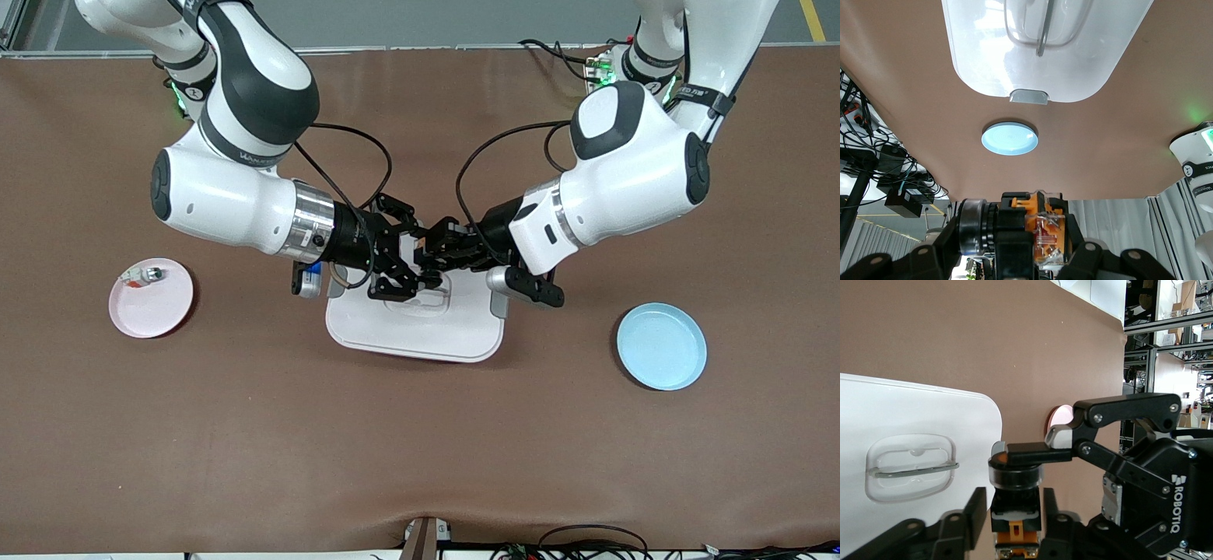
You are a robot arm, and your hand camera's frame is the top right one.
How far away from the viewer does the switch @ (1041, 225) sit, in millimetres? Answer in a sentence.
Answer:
The depth is 131 mm.
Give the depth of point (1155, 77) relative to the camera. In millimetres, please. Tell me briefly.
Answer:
Estimated at 539 mm.
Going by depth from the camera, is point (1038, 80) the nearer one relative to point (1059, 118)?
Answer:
Yep.
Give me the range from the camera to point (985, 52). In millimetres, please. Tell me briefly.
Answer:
301 mm or so.
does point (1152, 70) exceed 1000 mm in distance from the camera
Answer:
Nope.
